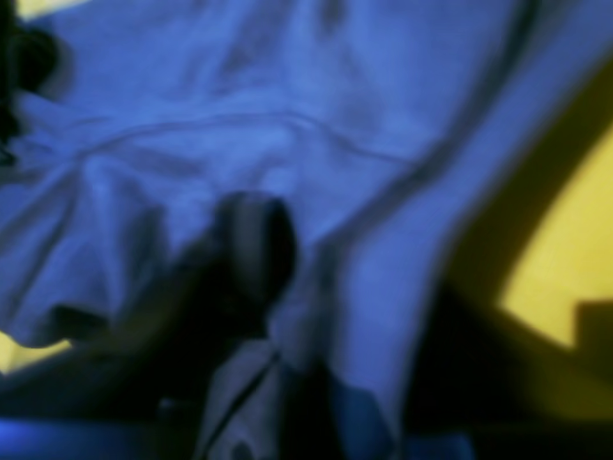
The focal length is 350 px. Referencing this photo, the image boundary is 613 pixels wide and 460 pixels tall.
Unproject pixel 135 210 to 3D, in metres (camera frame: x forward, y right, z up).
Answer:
(0.146, -0.072, 0.008)

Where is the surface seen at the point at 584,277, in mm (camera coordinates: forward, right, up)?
(86, 67, -12)

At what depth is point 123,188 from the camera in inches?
5.93

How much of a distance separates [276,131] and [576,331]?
10.5 centimetres

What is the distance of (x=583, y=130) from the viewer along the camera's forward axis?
0.291ft

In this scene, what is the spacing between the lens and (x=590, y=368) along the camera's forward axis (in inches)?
3.22

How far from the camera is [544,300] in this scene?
0.289 ft

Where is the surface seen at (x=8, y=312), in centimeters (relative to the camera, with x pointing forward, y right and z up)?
(15.7, -13.8, -3.8)

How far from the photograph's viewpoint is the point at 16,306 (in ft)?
0.514

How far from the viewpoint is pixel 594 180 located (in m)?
0.087

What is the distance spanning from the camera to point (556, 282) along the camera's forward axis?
88 millimetres

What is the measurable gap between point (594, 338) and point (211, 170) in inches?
5.02

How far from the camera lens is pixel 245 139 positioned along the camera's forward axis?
0.435ft

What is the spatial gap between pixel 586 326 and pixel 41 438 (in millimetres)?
105

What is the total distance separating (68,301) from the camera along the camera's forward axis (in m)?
0.144
